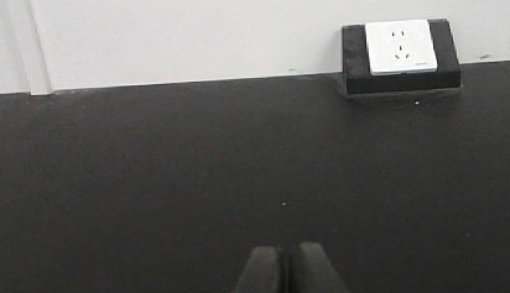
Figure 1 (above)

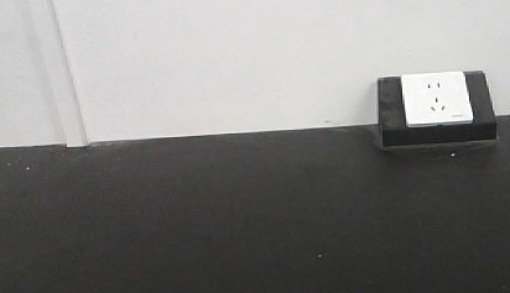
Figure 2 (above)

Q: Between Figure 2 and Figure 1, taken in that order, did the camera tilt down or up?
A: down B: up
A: A
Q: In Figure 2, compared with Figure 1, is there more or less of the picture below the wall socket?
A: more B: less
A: B
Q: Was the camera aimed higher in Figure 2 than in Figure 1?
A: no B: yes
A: B
